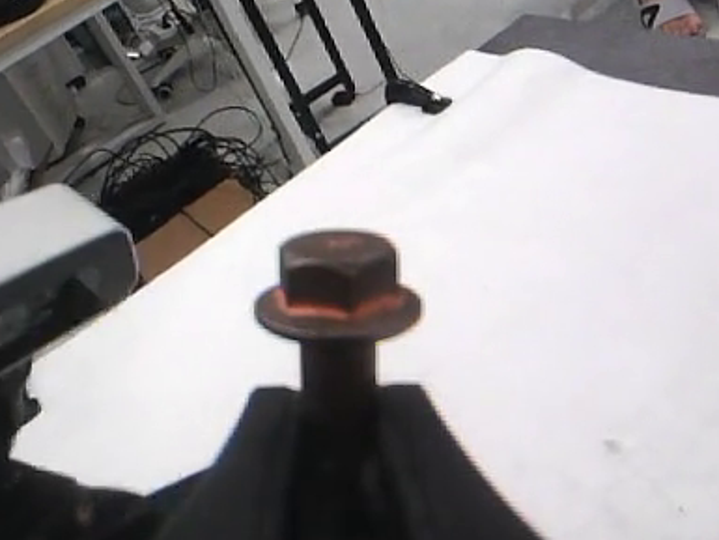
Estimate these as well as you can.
est. distance the bolt @ (335,294) to the spot at pixel (380,55)	226.5 cm
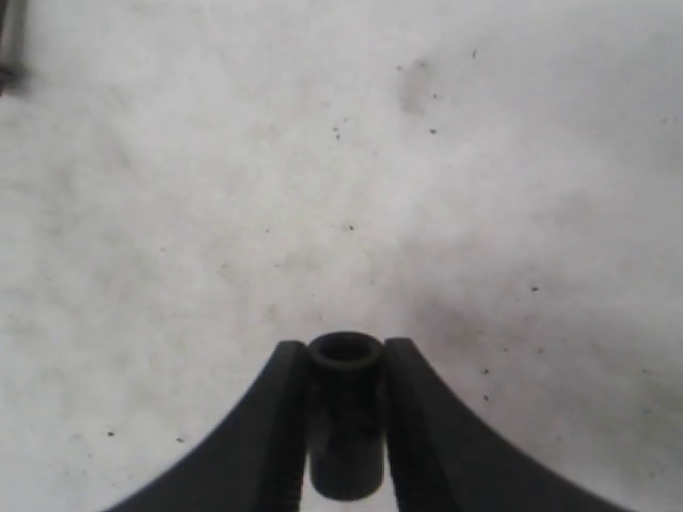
est. distance the dark sleeve @ (346,415) to the spot at pixel (105,335)	11.6 cm
